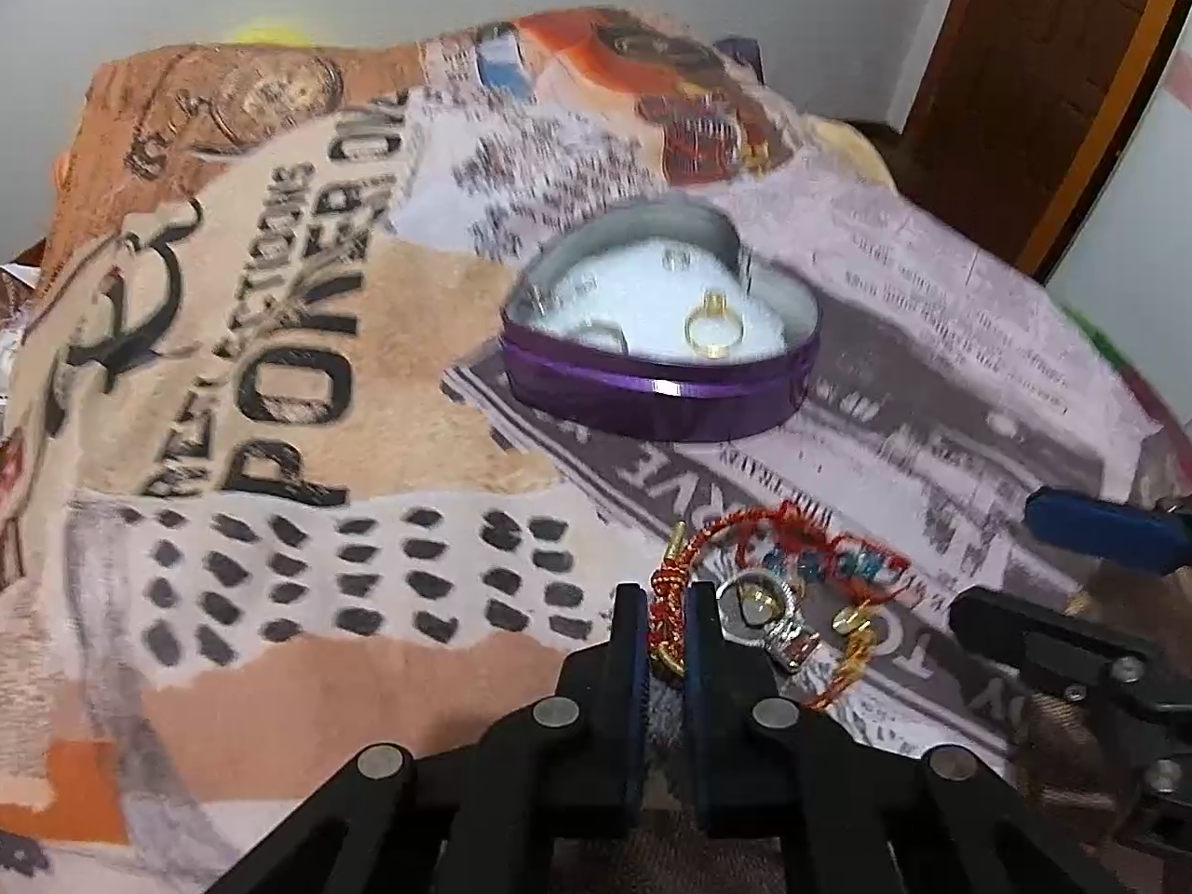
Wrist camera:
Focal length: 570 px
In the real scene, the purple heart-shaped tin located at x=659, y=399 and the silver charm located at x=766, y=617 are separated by 6.8 cm, point to point.
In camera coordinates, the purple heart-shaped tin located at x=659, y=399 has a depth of 16.5 cm.
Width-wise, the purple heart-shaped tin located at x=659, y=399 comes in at 9.8 cm.
